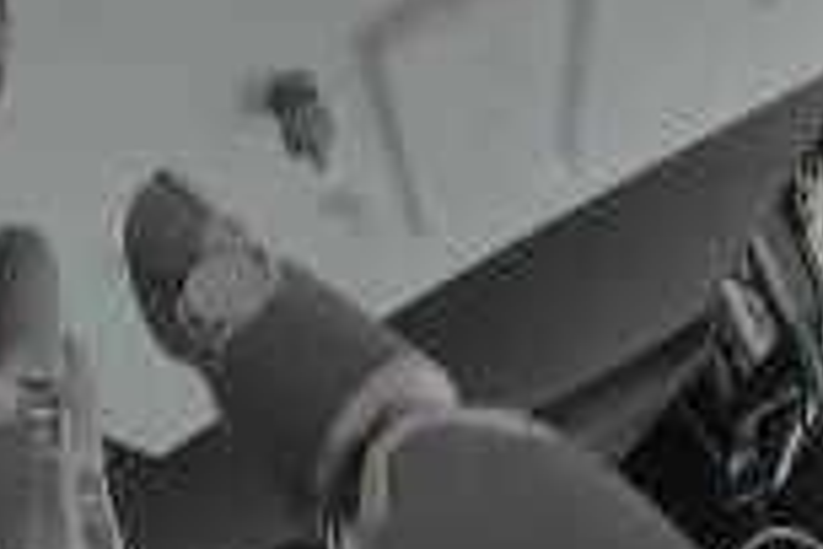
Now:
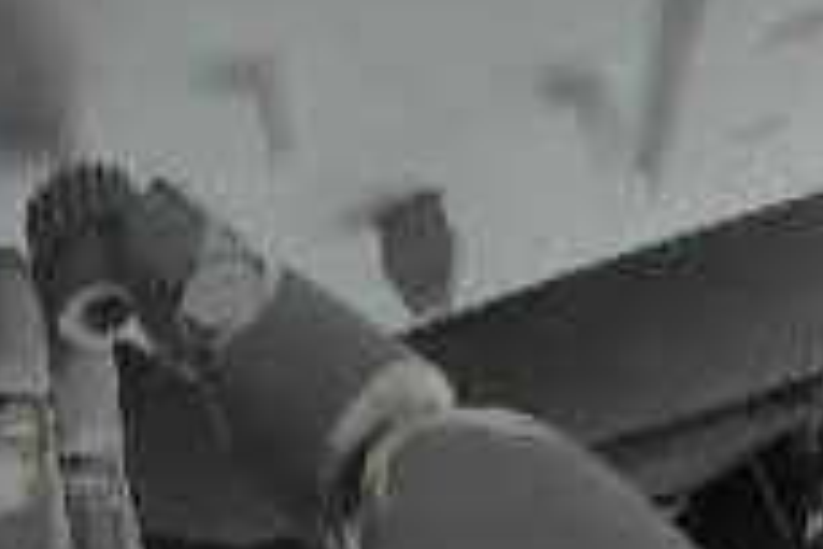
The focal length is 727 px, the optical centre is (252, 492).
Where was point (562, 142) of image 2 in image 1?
[349, 233]
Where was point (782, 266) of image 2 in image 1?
[589, 255]
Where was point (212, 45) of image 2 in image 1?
[103, 246]
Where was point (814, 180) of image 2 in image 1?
[572, 196]
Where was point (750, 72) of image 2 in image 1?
[466, 158]
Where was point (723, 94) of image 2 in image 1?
[452, 175]
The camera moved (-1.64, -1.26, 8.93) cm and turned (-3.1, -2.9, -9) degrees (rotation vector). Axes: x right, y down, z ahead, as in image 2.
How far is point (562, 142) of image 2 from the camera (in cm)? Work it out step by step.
Same point in image 1: (349, 233)
Lens distortion: too large to triangulate
Estimated depth ≈ 16.6 cm
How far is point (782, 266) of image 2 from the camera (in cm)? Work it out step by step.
Same point in image 1: (589, 255)
Lens distortion: too large to triangulate
Estimated depth ≈ 27.9 cm
